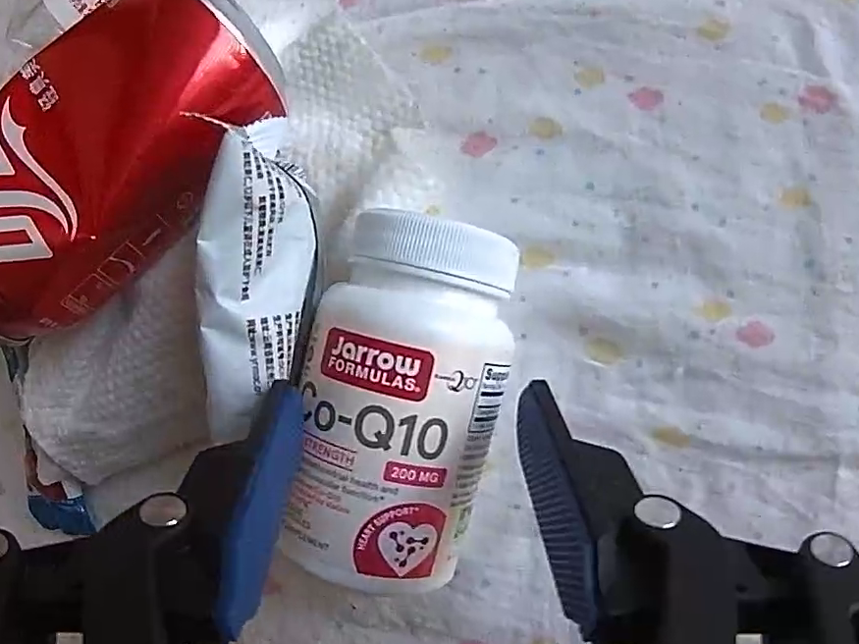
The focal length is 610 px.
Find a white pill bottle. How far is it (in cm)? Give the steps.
Pixel: (411, 344)
Endpoints: (301, 379), (494, 426)
Size in the image = sqrt((494 - 301)**2 + (426 - 379)**2) = 199 px
Physical size ~ 4.2 cm
Depth = focal length * physical size / size in the image = 610 * 4.2 / 199 = 12.9 cm
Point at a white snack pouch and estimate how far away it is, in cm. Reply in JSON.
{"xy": [258, 215], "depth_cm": 12.0}
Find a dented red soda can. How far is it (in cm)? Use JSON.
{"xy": [79, 171], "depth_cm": 13.8}
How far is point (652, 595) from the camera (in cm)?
6.4
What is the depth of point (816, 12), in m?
0.134
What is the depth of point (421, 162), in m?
0.172
